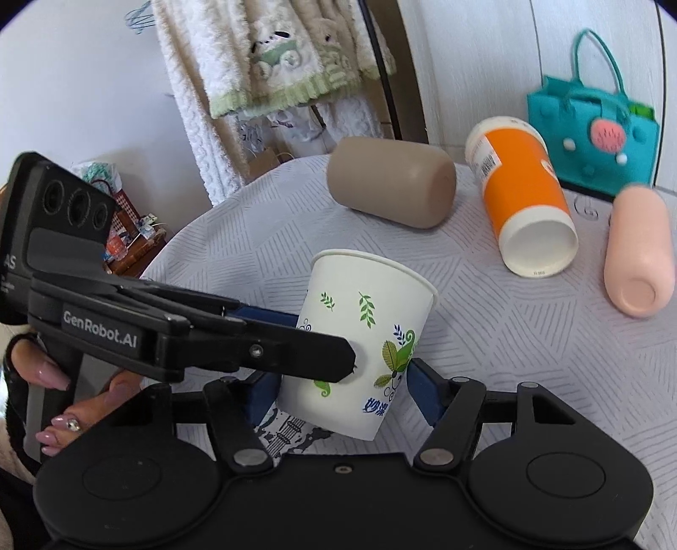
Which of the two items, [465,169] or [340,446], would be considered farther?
[465,169]

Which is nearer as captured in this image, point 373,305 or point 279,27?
point 373,305

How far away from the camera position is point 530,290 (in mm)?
196

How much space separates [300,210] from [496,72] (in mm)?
673

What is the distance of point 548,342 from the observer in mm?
166

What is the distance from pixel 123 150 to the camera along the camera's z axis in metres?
0.984

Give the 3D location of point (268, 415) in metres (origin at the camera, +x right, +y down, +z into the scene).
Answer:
(-0.047, 0.077, 0.187)

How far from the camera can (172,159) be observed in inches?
46.43

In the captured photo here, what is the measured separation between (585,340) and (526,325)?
45 mm

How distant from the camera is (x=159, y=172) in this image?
1.152 metres

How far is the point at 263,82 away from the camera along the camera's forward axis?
0.585 metres

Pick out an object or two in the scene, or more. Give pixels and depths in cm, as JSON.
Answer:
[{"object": "cup", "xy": [364, 347], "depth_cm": 11.9}]

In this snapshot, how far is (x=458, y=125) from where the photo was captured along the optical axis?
750mm

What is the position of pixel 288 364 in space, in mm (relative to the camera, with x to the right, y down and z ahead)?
(-19, 25, 111)

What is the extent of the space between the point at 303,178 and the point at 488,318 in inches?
12.80

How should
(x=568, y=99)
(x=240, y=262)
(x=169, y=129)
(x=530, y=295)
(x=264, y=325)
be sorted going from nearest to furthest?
(x=264, y=325) < (x=530, y=295) < (x=240, y=262) < (x=568, y=99) < (x=169, y=129)

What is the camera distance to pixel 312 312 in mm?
133

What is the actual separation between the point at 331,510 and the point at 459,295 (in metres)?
0.191
